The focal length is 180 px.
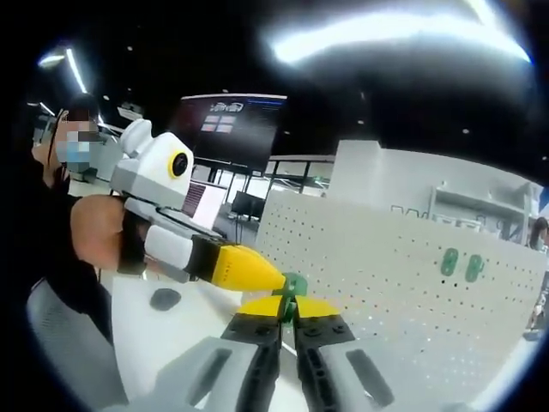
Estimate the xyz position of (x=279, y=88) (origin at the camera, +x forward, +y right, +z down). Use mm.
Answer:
(2215, -75, -1766)

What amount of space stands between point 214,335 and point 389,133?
9.722 ft

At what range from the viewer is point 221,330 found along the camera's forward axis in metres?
0.35

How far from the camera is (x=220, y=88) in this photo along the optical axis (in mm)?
2389

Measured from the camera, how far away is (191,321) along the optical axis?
1.122 feet

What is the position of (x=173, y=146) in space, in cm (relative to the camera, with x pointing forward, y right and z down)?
(13.0, -9.7, -5.6)

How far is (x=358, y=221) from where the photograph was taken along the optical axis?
1.029 feet

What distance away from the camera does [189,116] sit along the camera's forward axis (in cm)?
69.3

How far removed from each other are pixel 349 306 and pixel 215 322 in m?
0.33

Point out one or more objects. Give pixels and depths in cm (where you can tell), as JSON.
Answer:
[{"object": "green hook", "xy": [292, 285]}, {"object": "pegboard", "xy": [386, 292], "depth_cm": 25.1}]

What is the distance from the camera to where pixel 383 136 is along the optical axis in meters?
2.34

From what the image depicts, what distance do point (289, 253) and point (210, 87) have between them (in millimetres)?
3198

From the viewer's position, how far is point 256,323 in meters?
0.07

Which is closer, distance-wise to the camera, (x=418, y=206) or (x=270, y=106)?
(x=270, y=106)

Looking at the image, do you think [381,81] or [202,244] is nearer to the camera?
[202,244]

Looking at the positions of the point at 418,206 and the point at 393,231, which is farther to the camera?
the point at 418,206

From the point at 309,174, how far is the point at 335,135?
4.655 feet

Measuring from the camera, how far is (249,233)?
98.07 inches
